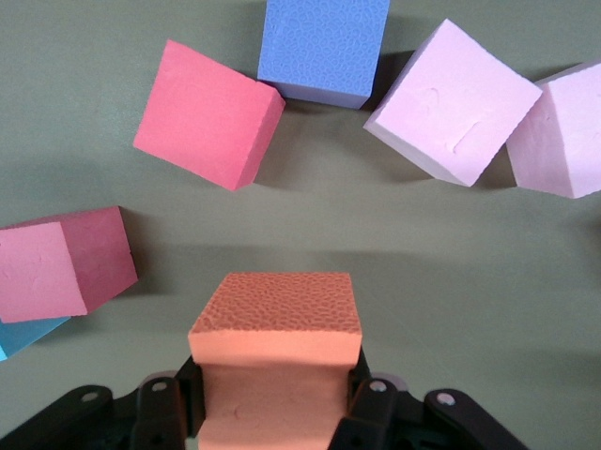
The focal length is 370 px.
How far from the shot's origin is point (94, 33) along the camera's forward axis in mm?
244

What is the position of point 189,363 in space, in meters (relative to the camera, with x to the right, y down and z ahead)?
(-0.042, 0.049, 0.133)

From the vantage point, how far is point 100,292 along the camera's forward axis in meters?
0.236

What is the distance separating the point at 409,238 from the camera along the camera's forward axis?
262mm

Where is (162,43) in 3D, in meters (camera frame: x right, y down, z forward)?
(-0.095, -0.125, 0.243)

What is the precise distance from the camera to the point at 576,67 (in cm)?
20.7

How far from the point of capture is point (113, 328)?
0.291 meters

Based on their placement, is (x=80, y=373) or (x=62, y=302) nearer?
(x=62, y=302)

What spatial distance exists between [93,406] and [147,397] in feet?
0.047

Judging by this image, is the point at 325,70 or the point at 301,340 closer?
the point at 301,340

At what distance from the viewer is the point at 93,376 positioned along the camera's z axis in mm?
302

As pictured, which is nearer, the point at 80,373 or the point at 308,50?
the point at 308,50

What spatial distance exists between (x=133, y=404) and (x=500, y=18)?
284 millimetres

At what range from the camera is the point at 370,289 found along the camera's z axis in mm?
272

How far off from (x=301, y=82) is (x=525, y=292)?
219 mm

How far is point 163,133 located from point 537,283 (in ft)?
0.890

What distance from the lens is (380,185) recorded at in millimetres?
255

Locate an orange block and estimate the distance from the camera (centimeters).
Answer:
(278, 375), 13.2 centimeters
